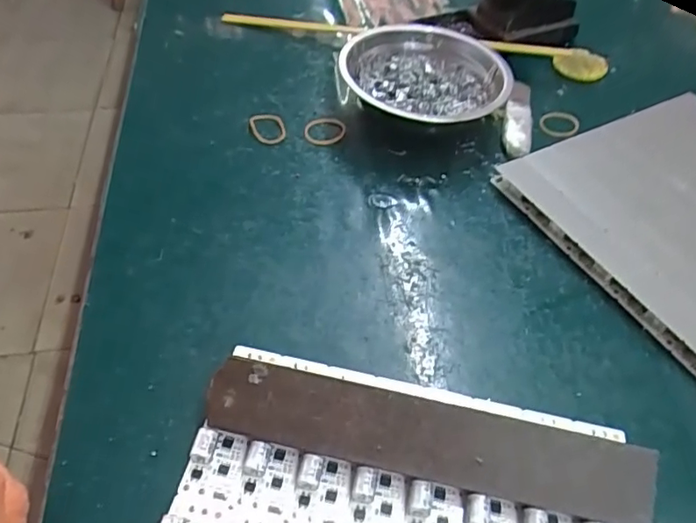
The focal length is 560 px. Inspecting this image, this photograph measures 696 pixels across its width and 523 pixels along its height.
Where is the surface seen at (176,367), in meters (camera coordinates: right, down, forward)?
(-0.090, 0.056, 0.296)

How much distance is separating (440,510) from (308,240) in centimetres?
17.4

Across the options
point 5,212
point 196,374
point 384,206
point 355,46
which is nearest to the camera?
point 196,374

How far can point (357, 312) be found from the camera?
0.319m

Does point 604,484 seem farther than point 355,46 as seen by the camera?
No

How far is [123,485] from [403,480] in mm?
129

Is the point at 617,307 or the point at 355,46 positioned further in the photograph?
the point at 355,46

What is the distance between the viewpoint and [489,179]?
391mm

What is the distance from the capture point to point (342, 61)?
39.8cm

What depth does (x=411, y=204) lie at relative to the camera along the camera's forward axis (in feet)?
1.226

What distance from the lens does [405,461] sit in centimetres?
25.1

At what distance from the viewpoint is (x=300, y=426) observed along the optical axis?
0.259m

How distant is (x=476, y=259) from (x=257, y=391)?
160mm

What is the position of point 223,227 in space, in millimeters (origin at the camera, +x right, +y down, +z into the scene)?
(-80, -22, 359)

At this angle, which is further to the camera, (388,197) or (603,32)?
(603,32)

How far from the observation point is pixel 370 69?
1.414 feet

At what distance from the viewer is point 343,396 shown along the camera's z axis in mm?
259

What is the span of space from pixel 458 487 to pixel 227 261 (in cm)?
18.4

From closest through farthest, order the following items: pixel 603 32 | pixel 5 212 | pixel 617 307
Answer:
pixel 617 307, pixel 603 32, pixel 5 212

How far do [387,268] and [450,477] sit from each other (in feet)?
0.428

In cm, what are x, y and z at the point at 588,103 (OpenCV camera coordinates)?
(19.4, -12.7, 45.4)

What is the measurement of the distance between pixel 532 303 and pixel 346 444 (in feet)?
0.471

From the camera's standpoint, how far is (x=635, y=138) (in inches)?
15.91
